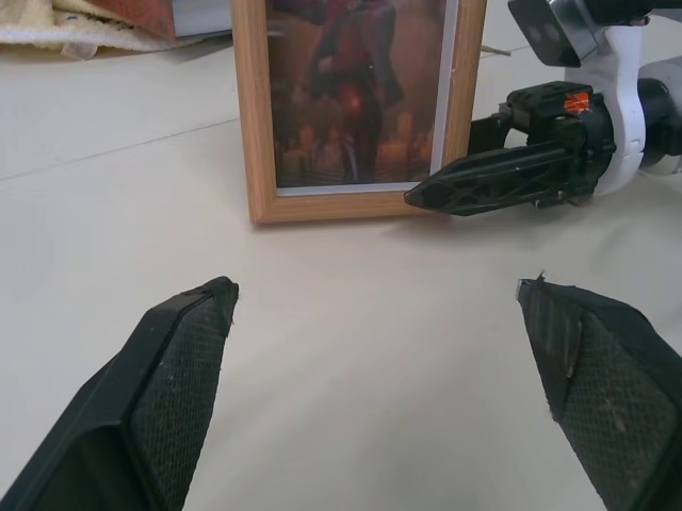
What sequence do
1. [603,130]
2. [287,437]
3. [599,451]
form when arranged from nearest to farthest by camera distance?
1. [599,451]
2. [287,437]
3. [603,130]

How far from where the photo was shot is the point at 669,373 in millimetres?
61

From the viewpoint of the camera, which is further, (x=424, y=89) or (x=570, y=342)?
(x=424, y=89)

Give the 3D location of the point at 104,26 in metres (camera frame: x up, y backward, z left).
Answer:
(0.221, -0.394, 0.225)

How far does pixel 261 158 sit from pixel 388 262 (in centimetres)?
8.5

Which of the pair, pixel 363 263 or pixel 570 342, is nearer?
pixel 570 342

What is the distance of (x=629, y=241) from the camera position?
234 mm

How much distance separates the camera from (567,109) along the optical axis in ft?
0.689

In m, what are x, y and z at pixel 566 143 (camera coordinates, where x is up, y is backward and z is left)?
(0.056, -0.205, -0.111)

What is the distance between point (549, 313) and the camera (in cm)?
8.8

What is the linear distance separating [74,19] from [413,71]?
14.08 inches

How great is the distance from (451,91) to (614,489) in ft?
0.639

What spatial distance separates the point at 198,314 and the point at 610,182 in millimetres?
221

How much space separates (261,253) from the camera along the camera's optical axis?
21.9 cm

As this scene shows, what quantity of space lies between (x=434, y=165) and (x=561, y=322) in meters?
0.163

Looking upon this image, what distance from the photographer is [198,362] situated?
0.080m

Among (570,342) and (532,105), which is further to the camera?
(532,105)

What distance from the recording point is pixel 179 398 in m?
0.071

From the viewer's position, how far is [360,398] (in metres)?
0.162

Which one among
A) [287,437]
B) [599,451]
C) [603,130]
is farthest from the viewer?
[603,130]

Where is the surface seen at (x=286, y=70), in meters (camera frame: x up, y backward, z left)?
(0.093, -0.207, 0.027)

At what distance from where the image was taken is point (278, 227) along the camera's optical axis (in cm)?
23.5

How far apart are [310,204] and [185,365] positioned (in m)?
0.164
